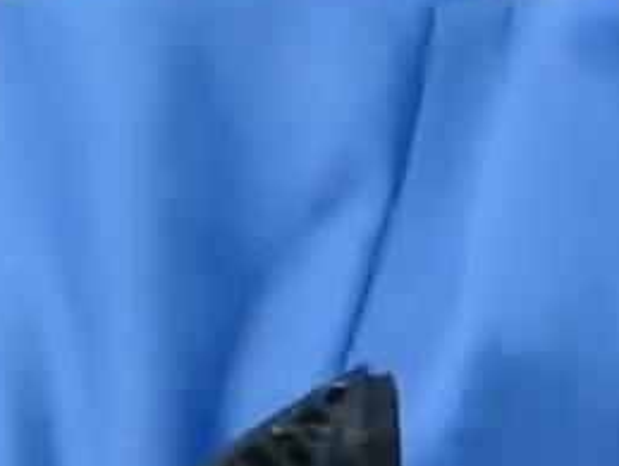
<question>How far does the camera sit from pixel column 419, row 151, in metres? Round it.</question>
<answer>0.15m</answer>
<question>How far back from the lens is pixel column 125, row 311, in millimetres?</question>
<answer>166mm</answer>
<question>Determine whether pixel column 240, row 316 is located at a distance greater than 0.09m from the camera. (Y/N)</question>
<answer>Y</answer>
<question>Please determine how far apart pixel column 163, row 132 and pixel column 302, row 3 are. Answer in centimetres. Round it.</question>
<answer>3cm</answer>
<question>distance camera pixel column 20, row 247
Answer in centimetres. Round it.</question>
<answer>17cm</answer>
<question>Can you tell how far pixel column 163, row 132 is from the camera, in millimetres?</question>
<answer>164mm</answer>
